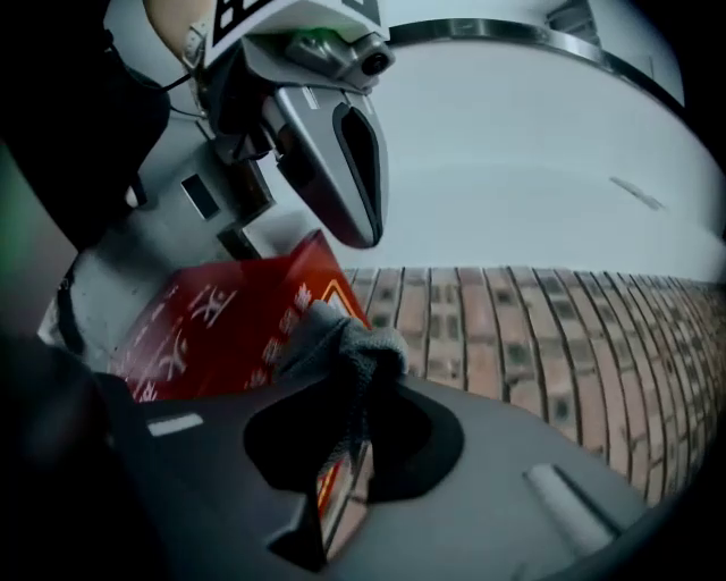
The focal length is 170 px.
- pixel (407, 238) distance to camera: 37 cm.
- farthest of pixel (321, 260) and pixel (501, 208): Pixel (501, 208).
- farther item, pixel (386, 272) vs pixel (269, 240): Pixel (269, 240).
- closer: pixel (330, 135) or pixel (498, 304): Pixel (330, 135).
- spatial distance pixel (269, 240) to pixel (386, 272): 37 cm.
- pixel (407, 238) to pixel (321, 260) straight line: 27 cm.
